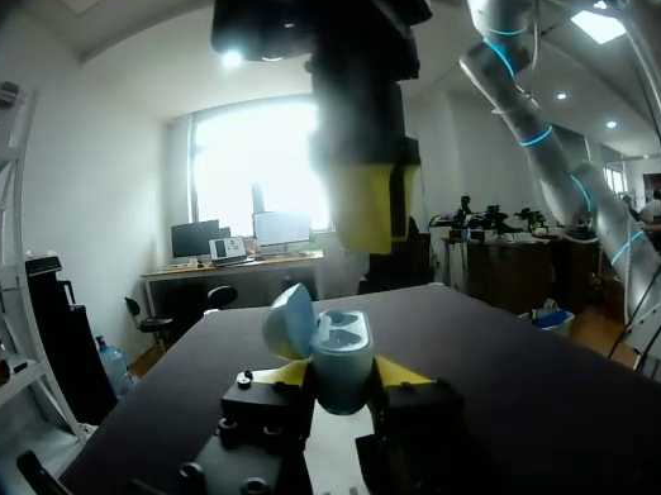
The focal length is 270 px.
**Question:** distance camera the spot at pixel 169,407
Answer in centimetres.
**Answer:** Close to 25.1 centimetres.

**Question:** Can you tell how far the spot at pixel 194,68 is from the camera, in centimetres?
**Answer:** The depth is 180.0 centimetres.

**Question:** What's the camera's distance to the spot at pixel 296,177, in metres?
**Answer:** 2.826 metres from the camera.

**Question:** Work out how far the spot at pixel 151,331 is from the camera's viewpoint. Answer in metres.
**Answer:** Estimated at 1.597 metres.

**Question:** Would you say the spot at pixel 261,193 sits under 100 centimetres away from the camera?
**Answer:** No.

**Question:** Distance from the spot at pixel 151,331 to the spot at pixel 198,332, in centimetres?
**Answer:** roughly 154.7 centimetres

